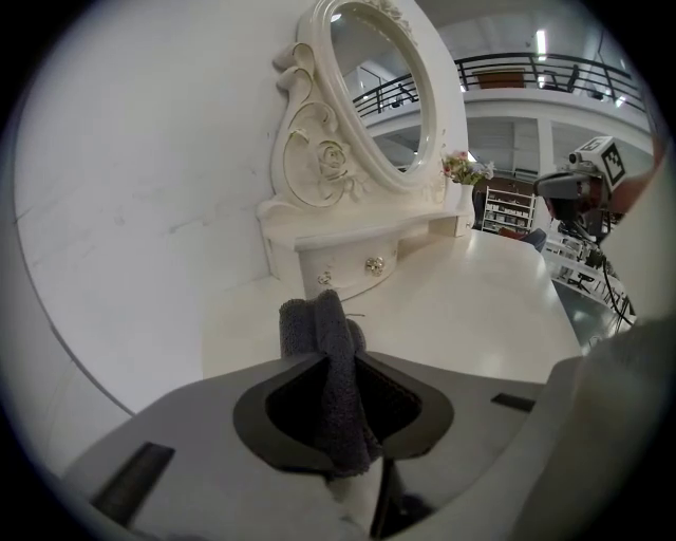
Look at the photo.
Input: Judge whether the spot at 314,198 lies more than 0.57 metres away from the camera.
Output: no
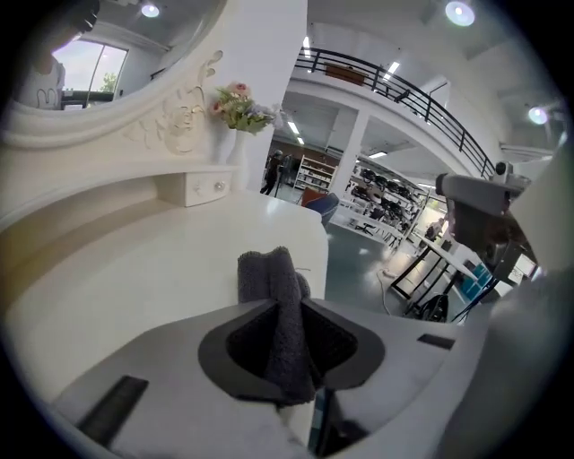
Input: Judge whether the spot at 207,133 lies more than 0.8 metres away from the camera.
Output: no
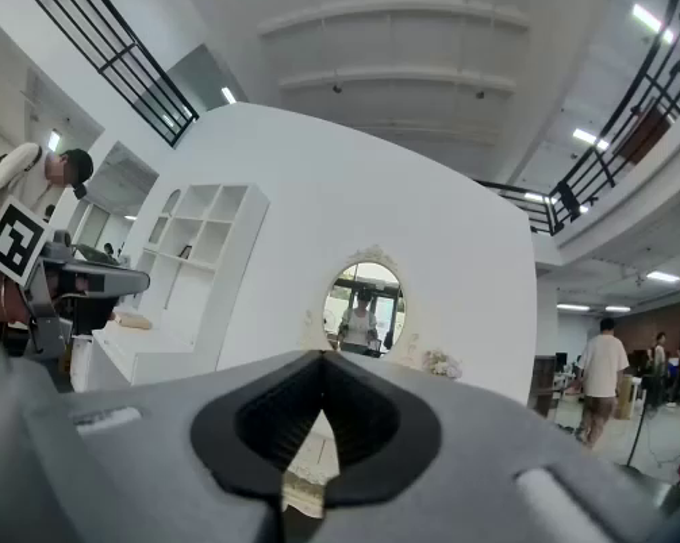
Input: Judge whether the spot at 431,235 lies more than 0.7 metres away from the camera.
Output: yes
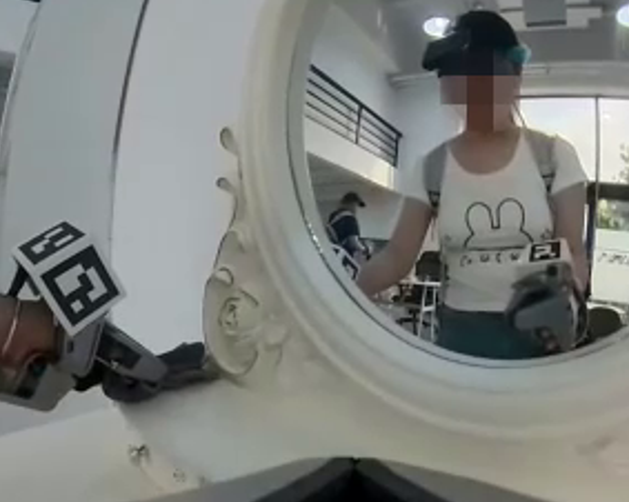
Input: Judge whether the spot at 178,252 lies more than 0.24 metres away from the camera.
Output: yes
